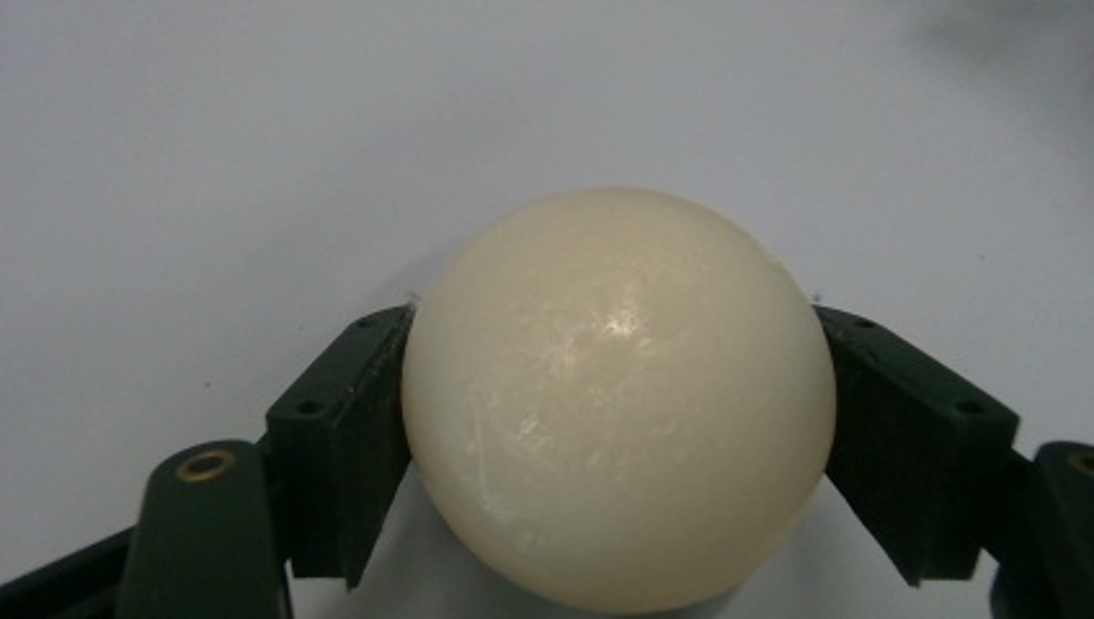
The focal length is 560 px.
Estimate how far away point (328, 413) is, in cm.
6.5
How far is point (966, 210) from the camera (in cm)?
13.8
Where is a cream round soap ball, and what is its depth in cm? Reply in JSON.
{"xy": [620, 388], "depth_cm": 6.8}
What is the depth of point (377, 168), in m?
0.136
